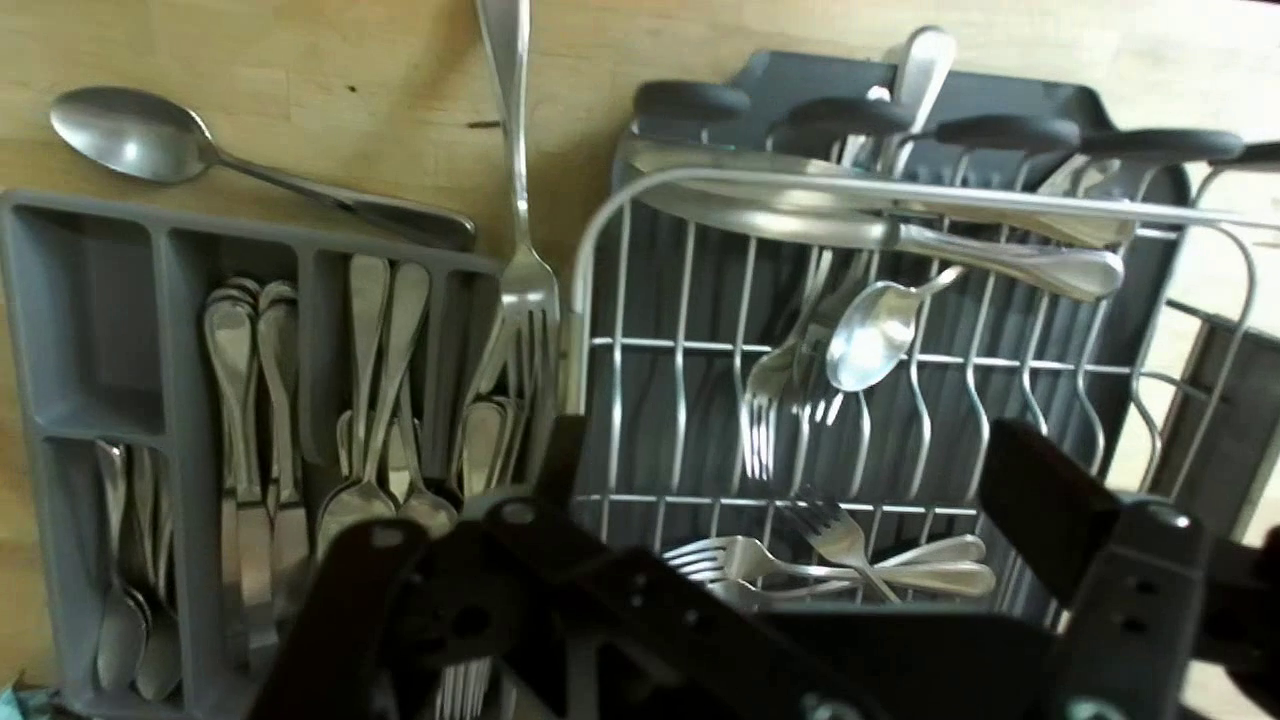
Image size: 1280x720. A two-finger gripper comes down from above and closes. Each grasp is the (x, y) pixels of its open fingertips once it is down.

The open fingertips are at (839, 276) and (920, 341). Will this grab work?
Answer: Yes

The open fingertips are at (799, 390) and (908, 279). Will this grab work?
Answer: No

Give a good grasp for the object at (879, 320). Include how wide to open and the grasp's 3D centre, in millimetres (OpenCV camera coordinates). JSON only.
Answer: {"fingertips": [[837, 274], [918, 351]], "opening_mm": 60, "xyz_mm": [114, -24, 360]}

